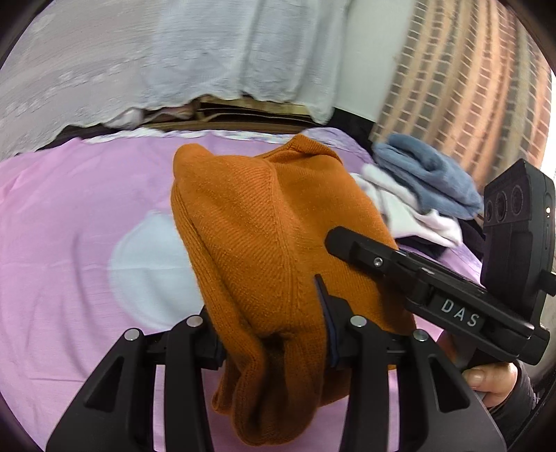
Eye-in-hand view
Prompt: Which one is more distant from the lens: pixel (377, 190) or pixel (408, 261)? Use a full sentence.
Response: Looking at pixel (377, 190) and pixel (408, 261), the one further back is pixel (377, 190).

Prompt: I wonder if pixel (285, 344) is further away from the camera than pixel (97, 207). Write 1 for yes and 0 for no.
Response: 0

Prompt: What's the depth to pixel (258, 134)? Use cm. Use a full sentence.
Response: Along the camera's viewing axis, pixel (258, 134) is 55.7 cm out.

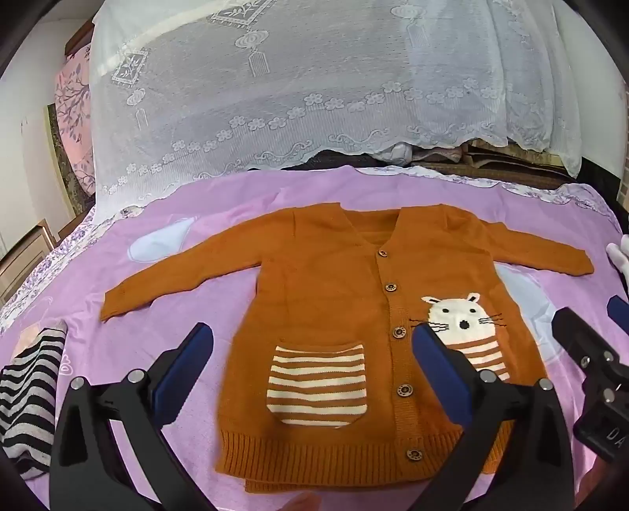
Prompt: Which one is more distant from the lens: pixel (227, 155) or pixel (434, 260)? Use a full sentence.
Response: Looking at pixel (227, 155) and pixel (434, 260), the one further back is pixel (227, 155).

Prompt: I wonder if pixel (495, 281) is further away from the camera than pixel (485, 111). Write 1 for yes and 0 for no.
Response: 0

Prompt: What's the depth to pixel (348, 274)? Use cm. Use a full sentence.
Response: Along the camera's viewing axis, pixel (348, 274) is 28.6 cm out.

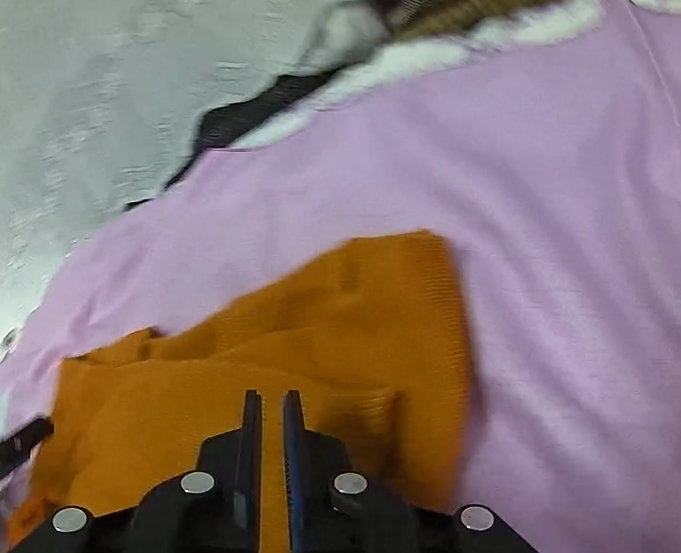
Prompt: Which one is more distant from the lens: pixel (421, 18) or pixel (421, 279)? Use a full sentence.
Response: Looking at pixel (421, 18) and pixel (421, 279), the one further back is pixel (421, 18).

Prompt: I wonder if pixel (377, 246) is further away from the camera than pixel (437, 113). Write 1 for yes and 0 for no.
Response: 0

Prompt: What's the depth to pixel (23, 154)? Use cm. Use a full sentence.
Response: Along the camera's viewing axis, pixel (23, 154) is 51.2 cm out.

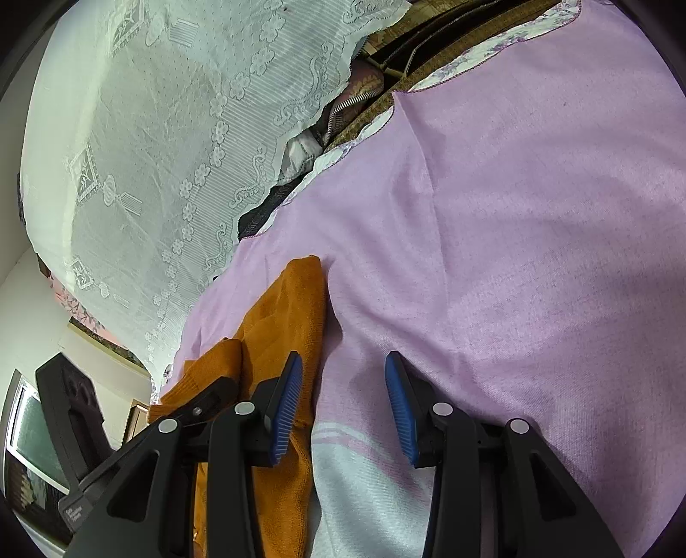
Prompt: Which one is more distant from the lens: pixel (281, 101) or pixel (482, 450)? Use a full sentence.
Response: Looking at pixel (281, 101) and pixel (482, 450), the one further back is pixel (281, 101).

Prompt: I wonder if pixel (146, 250) is further away from the camera than pixel (488, 331). Write 1 for yes and 0 for no.
Response: 1

Prompt: What's the depth to pixel (410, 141)? Use cm. Use a full sentence.
Response: Along the camera's viewing axis, pixel (410, 141) is 17.3 cm out.

